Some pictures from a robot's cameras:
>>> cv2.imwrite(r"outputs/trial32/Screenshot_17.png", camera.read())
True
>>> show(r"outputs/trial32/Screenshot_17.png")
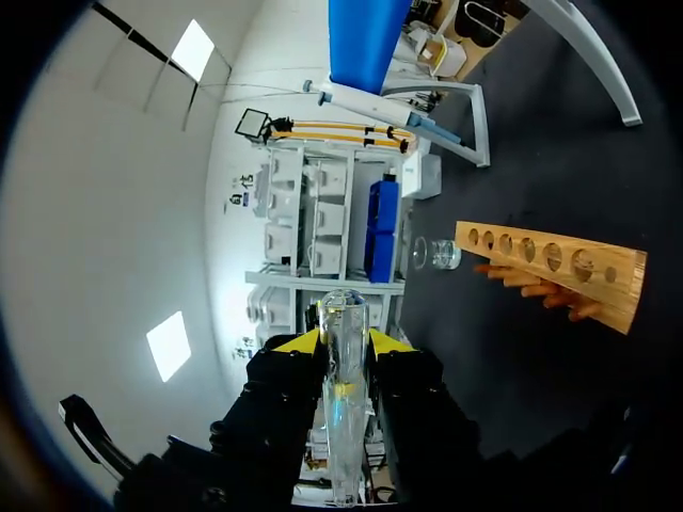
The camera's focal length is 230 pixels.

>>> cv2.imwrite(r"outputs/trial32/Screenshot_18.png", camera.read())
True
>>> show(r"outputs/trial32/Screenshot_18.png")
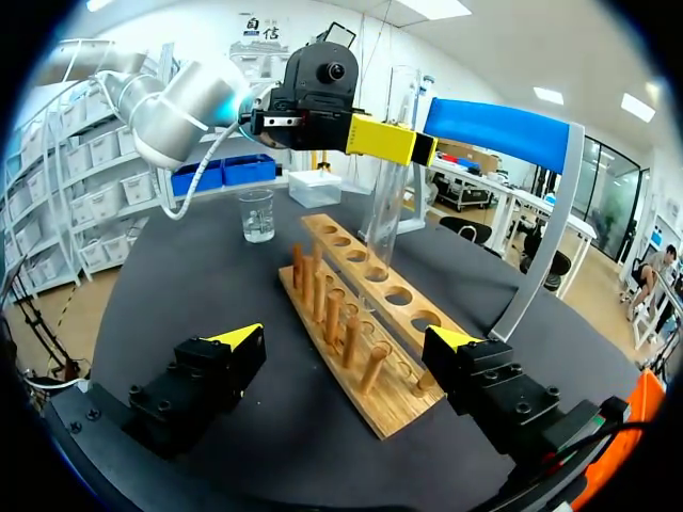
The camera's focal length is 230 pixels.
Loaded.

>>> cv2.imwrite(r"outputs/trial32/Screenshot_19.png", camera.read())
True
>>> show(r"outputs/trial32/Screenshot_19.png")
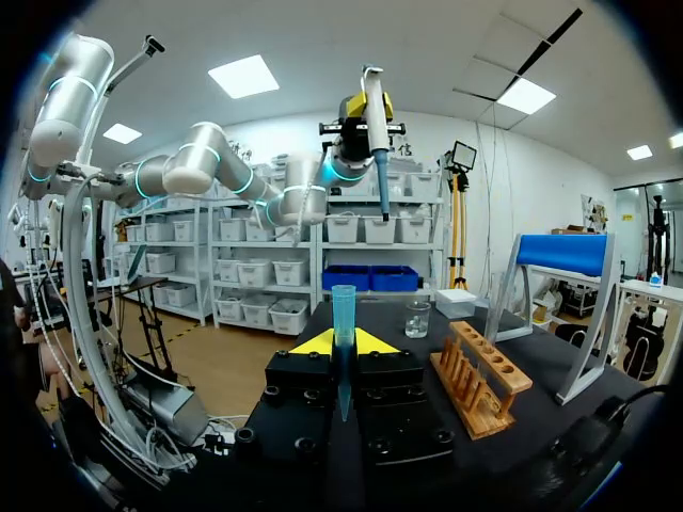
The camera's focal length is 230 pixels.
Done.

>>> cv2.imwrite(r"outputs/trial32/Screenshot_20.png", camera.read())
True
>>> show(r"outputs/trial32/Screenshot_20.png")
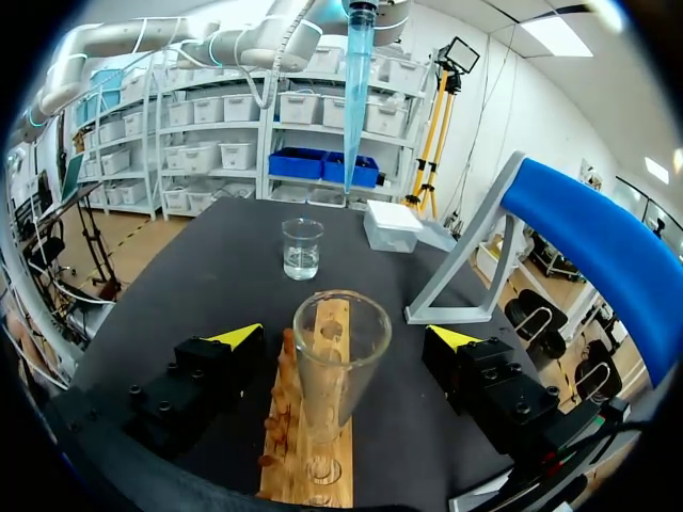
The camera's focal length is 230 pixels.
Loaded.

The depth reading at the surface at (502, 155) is 2.02 m.
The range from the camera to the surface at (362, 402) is 0.20 m.
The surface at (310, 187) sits 2.08 m from the camera.
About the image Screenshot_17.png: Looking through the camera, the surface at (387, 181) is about 1.84 m away.
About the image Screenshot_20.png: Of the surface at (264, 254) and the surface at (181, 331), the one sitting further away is the surface at (264, 254).
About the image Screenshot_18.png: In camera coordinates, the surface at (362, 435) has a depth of 0.13 m.
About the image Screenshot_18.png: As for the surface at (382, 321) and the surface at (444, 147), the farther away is the surface at (444, 147).
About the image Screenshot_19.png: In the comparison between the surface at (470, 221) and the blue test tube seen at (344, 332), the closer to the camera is the blue test tube seen at (344, 332).
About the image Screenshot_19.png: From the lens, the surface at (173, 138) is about 2.51 m away.
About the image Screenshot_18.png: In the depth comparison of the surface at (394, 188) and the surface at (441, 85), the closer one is the surface at (394, 188).
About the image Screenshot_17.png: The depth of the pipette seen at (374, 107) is 0.24 m.
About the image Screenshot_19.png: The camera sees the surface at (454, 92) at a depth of 1.82 m.
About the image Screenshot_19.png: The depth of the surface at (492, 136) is 2.33 m.
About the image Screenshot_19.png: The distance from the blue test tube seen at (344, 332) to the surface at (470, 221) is 2.75 m.
